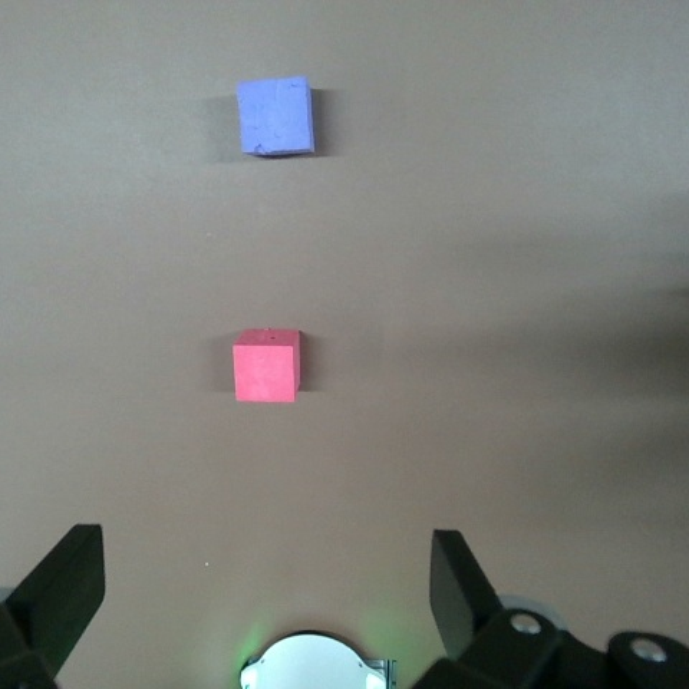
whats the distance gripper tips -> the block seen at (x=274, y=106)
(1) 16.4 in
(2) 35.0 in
(1) 16.4 in
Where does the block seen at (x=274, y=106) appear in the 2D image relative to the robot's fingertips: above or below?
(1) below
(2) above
(2) above
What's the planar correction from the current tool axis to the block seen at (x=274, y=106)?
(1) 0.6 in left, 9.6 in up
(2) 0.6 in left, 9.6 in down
(1) 0.6 in left, 9.6 in up
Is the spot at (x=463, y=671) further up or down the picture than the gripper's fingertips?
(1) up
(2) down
(2) down
